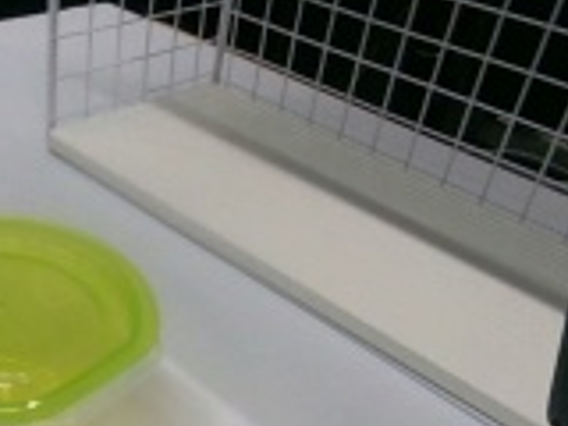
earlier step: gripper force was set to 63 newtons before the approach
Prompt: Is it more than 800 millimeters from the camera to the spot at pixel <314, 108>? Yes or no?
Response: no

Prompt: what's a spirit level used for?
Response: it's used to check whether a surface is perfectly horizontal or vertical.

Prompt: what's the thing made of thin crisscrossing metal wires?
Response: a wire rack or basket

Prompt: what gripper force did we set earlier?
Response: the gripper force was set to 63 newtons.

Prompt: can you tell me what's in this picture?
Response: a container with a see-through green lid sits on a white surface next to a wire rack with a flat white base.

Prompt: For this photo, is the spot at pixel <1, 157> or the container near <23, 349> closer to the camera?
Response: It looks like the container near <23, 349> is nearer.

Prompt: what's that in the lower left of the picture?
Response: a container with a green lid

